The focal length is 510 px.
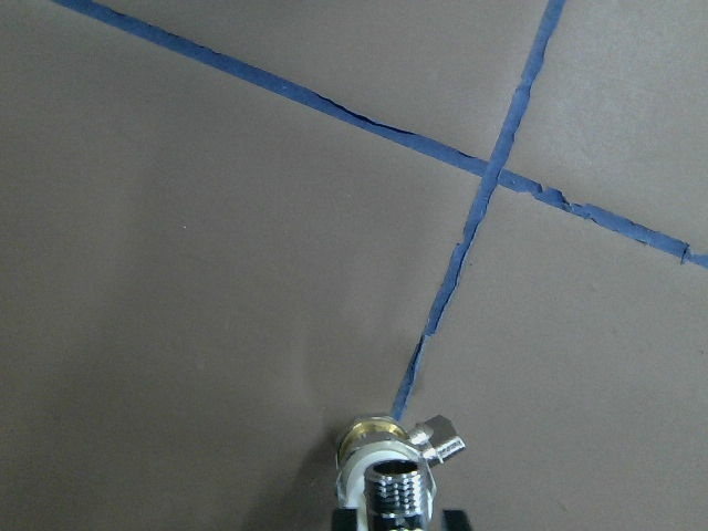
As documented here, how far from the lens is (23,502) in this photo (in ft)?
0.93

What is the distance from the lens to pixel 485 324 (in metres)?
0.30

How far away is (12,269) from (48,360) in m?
0.06

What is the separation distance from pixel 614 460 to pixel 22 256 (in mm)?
362

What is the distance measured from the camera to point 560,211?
0.31m

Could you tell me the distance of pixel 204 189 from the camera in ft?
0.99

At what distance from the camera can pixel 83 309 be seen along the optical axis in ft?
0.96

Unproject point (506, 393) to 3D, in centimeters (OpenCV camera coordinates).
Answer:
(8.7, 7.5, 29.7)

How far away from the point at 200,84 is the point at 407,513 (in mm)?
257

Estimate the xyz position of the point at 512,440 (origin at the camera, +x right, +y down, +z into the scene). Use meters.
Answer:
(0.091, 0.102, 0.295)

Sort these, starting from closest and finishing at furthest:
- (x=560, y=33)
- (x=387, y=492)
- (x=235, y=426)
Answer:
(x=387, y=492), (x=235, y=426), (x=560, y=33)

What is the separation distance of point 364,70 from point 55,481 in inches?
11.66

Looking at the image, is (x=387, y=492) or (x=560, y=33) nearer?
(x=387, y=492)

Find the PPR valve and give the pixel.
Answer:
[375,441]

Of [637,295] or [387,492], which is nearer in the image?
[387,492]

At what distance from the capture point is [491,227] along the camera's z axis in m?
0.30

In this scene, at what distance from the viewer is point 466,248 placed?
30.3 cm

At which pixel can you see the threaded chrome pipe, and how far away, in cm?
(395, 487), 18.1 cm

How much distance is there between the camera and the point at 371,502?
185 mm
